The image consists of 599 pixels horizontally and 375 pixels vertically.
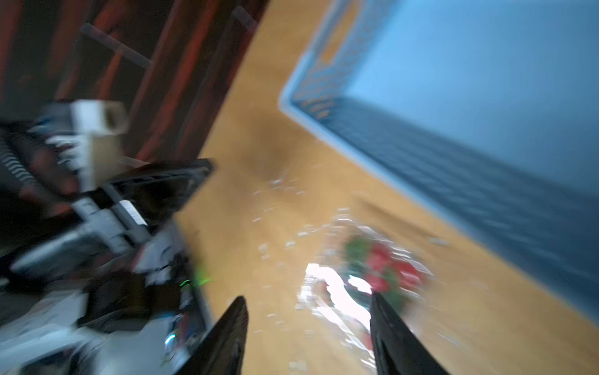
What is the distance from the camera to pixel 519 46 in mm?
184

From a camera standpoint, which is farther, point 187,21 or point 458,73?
point 187,21

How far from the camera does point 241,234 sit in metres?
0.386

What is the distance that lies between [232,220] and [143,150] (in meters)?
0.360

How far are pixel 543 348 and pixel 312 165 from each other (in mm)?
259

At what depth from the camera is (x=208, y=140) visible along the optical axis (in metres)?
0.564

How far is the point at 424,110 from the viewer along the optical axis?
0.736 ft

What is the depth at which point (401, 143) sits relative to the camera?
0.233 m

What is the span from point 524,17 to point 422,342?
11.15 inches

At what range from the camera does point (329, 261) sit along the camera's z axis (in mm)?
257

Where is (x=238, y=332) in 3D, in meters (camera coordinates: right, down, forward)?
(-0.025, 0.055, 0.085)

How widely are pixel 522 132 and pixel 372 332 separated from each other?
0.657ft

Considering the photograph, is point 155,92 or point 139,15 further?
point 155,92

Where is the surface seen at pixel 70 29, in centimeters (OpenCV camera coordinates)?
(-44.6, -28.3, 40.6)

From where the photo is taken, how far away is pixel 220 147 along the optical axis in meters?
0.512

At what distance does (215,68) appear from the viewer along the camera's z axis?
565mm

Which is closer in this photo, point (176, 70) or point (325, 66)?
point (325, 66)

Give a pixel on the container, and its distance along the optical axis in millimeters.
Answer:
(323,285), 256 millimeters
